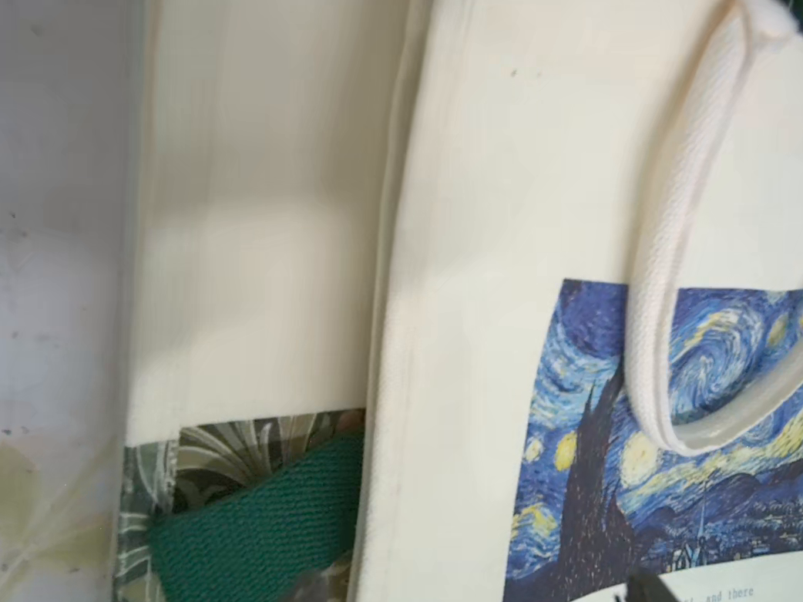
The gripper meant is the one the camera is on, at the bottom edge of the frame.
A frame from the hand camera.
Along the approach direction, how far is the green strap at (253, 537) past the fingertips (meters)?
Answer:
approx. 0.04 meters
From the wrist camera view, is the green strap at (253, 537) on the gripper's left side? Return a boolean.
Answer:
true
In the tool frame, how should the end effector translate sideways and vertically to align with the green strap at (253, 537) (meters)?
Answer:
left: 0.06 meters, down: 0.03 meters
